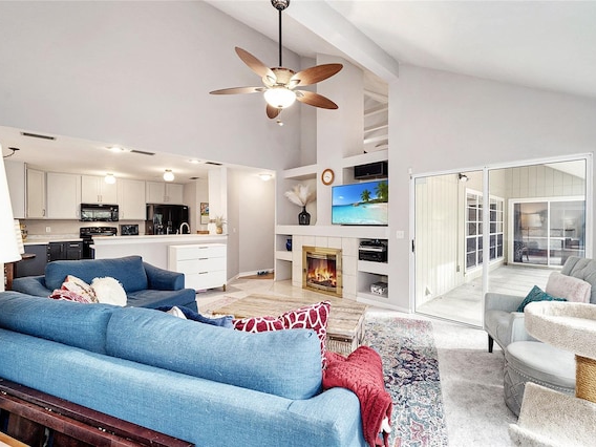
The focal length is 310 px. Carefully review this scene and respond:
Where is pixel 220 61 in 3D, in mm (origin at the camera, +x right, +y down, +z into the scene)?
(-1289, -2722, 5179)

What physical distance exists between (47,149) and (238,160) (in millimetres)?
2664

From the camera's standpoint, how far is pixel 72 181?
20.6 ft

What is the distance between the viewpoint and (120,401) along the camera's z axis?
1.02 metres

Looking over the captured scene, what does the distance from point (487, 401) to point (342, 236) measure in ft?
10.3

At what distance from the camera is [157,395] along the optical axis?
0.96m

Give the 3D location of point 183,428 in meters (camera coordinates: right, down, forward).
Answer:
(-0.34, 0.62, 0.93)

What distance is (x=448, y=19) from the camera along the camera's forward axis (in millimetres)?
2437

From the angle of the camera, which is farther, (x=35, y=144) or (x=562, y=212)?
(x=35, y=144)

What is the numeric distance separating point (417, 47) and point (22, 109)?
4.34 m

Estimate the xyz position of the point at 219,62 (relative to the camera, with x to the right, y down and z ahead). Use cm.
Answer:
(-130, -270, 517)

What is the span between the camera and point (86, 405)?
1081 mm

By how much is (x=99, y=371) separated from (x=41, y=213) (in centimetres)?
633

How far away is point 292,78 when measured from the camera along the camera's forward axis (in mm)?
2850

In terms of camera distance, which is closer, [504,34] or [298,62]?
[504,34]

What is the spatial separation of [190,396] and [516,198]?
3.80 metres

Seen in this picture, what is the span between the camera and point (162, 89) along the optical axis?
14.6ft

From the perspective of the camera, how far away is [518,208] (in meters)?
3.37

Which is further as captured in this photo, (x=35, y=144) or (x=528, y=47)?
(x=35, y=144)

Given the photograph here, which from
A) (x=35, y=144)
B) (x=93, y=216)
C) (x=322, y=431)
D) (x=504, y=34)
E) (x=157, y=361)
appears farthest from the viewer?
(x=93, y=216)

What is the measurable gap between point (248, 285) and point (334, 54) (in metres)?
4.69

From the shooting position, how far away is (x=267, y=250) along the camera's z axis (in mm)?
7611

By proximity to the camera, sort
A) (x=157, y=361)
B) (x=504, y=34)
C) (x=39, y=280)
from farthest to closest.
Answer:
(x=39, y=280) > (x=504, y=34) > (x=157, y=361)
